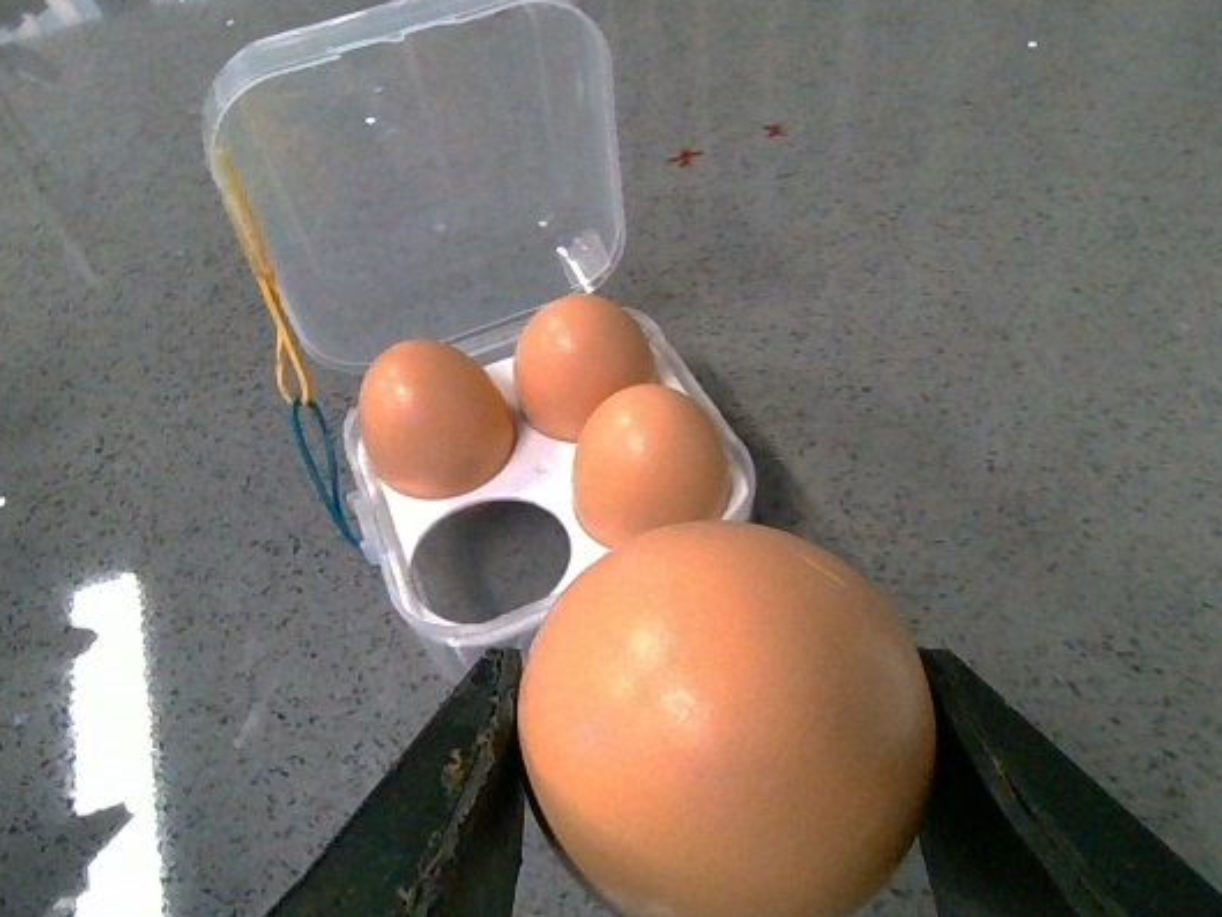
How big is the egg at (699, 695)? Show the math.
Physical size ≈ 3.9 cm
Edge pixels: (600, 562), (858, 906)
Size in the image = √((858 − 600)² + (906 − 562)²) = 430 px
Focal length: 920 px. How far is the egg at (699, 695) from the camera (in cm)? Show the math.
Distance = focal length × physical size ÷ size in the image = 920 × 3.9 ÷ 430 = 8.3 cm
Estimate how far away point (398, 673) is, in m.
0.256
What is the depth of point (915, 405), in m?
0.304
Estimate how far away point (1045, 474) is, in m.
0.280
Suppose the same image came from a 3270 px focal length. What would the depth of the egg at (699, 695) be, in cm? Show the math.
Distance = focal length × physical size ÷ size in the image = 3270 × 3.9 ÷ 430 = 29.7 cm
